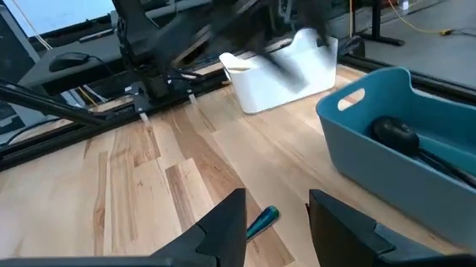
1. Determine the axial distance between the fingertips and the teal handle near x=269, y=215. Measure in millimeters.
That'd be 154 millimeters.
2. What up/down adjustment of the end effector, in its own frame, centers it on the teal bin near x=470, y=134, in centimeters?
The up/down move of the end effector in its own frame that lines it up with the teal bin near x=470, y=134 is 2.8 centimeters down.
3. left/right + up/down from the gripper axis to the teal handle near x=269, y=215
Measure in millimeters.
It's 5 millimeters to the right and 110 millimeters down in the gripper's frame.
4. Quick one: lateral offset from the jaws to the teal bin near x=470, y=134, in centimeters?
21.9 centimeters to the right or so.
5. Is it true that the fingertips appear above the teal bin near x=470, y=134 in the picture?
No.
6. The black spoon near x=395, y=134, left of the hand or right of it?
Pretty sure it's right.
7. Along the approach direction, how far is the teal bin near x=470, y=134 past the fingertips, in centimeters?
18.2 centimeters in the pointing direction.
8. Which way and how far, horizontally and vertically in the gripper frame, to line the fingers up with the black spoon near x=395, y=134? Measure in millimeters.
To center the black spoon near x=395, y=134 on the tool axis, the gripper moves 153 millimeters to the right and 37 millimeters down.
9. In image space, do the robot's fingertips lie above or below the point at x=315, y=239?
The robot's fingertips appear above the point at x=315, y=239 in the photo.
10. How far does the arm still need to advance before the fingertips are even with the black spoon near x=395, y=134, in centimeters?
Estimated 21.1 centimeters.
